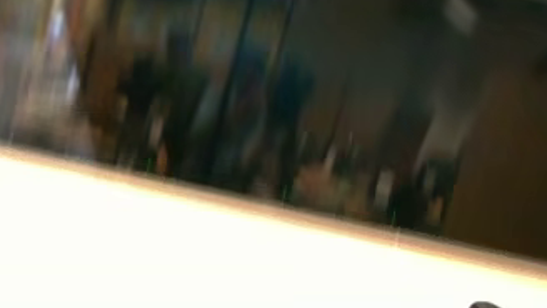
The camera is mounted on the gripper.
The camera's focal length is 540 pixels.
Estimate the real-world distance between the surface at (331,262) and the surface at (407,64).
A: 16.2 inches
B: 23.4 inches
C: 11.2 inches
C
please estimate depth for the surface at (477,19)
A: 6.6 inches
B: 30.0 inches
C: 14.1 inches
B
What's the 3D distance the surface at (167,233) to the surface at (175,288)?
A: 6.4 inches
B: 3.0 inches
B
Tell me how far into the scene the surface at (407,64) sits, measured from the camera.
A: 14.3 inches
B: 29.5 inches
B
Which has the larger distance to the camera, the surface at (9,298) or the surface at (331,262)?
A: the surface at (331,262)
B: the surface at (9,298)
A
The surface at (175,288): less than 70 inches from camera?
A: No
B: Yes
B
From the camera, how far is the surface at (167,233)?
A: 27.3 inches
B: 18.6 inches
A
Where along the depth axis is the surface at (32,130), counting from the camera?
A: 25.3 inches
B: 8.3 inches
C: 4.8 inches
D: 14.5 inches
A
